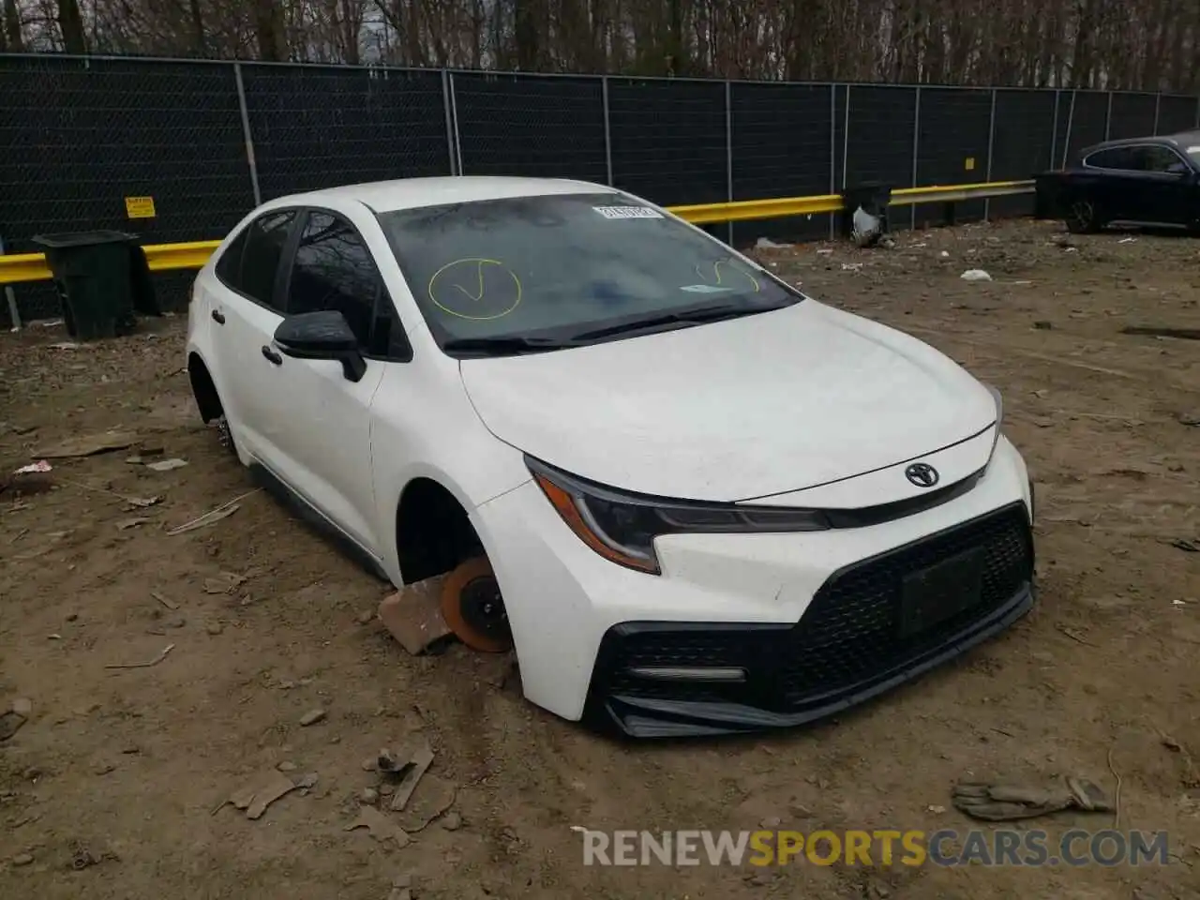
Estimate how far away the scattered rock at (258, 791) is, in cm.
263.9
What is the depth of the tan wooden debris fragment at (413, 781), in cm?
268.2
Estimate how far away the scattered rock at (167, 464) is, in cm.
543.8
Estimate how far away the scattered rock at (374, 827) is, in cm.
248.6
